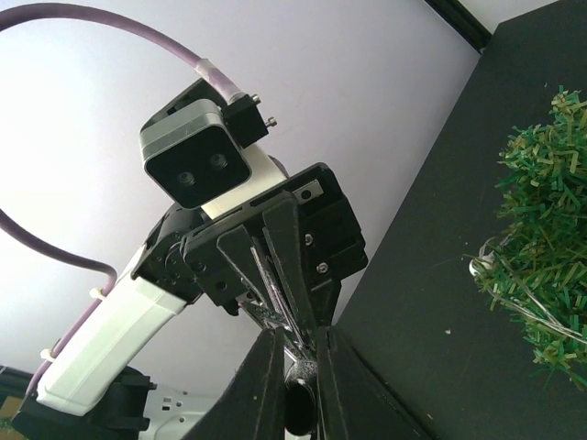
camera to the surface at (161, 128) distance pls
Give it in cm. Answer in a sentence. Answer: The range from the camera to the surface at (161, 128) is 16.6 centimetres.
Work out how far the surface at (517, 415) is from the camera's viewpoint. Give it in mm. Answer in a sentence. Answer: The depth of the surface at (517, 415) is 391 millimetres.
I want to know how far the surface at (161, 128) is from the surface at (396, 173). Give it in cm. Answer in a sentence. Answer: The segment joining the surface at (161, 128) and the surface at (396, 173) has a length of 70.2 centimetres.
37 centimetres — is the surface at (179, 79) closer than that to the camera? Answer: No.
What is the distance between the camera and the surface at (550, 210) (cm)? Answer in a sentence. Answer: The camera is separated from the surface at (550, 210) by 16.3 centimetres.
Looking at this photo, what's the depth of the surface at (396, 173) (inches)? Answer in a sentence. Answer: From the lens, the surface at (396, 173) is about 31.5 inches away.
